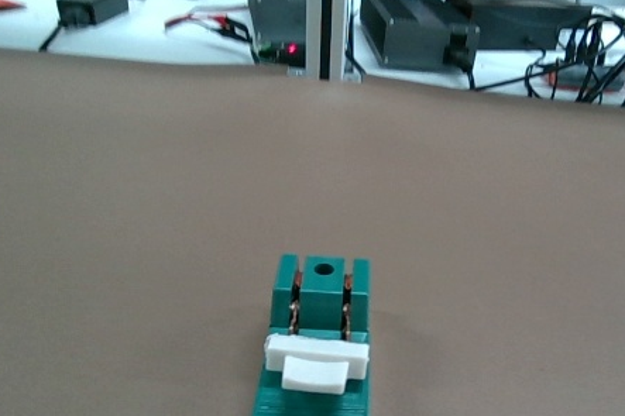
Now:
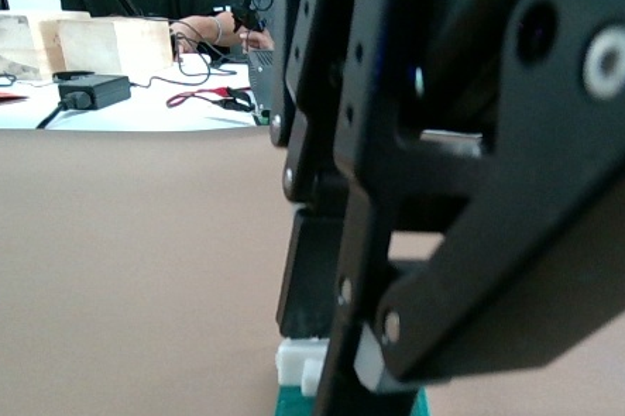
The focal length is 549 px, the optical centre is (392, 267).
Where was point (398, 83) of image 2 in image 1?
moved
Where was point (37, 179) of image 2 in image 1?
[49, 117]
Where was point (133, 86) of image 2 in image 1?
out of view
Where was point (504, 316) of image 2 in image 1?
moved
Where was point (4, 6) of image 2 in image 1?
out of view
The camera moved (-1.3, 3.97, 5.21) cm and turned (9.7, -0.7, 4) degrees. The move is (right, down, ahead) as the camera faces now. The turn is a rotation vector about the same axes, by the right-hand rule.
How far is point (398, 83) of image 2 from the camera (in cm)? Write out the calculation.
In image 1: it moved, so can't triangulate
Depth ≈ 9.2 cm
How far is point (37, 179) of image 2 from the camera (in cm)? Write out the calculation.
In image 1: (49, 117)
Lens distortion: small
With the camera's turn undone = (49, 117) rotated by (-9.7, 0.7, -4) degrees = (61, 237)
Shift in y = 237 - 179 = 58 px
Pixels from centre = 237 - 267 = -30 px
Depth = (focal length × move down - pixels from centre × move ahead) / shift = (549 × 3.97 - (-30) × 5.21) / 58 = (2179.53 - (-156.3)) / 58 = 2335.83 / 58 = 40.3 cm
